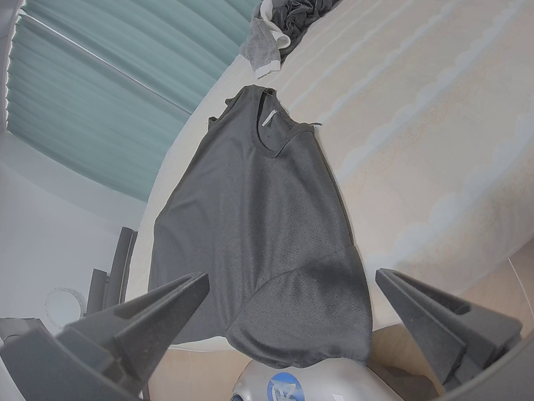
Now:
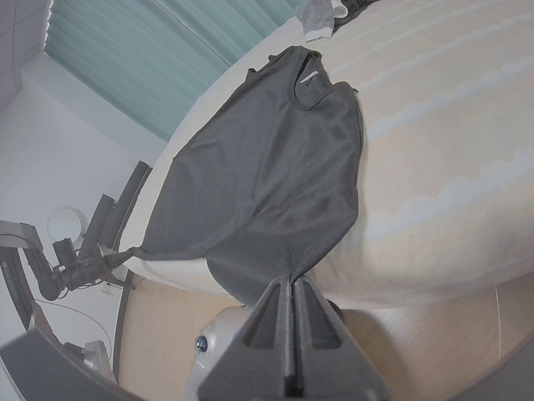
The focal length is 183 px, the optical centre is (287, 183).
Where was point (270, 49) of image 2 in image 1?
[225, 91]
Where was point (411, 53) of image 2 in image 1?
[362, 70]
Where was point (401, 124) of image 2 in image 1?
[373, 152]
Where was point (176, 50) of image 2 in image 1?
[134, 109]
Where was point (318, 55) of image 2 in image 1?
[272, 91]
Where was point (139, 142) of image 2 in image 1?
[118, 208]
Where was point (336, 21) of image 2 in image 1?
[281, 52]
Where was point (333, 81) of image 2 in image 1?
[293, 118]
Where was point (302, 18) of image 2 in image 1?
[249, 56]
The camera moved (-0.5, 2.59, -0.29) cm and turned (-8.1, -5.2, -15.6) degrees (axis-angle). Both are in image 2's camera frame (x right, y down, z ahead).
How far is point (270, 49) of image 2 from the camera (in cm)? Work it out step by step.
In image 1: (225, 91)
Lens distortion: too large to triangulate
Estimated depth ≈ 64.4 cm
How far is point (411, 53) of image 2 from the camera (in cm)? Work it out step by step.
In image 1: (362, 70)
Lens distortion: too large to triangulate
Estimated depth ≈ 16.2 cm
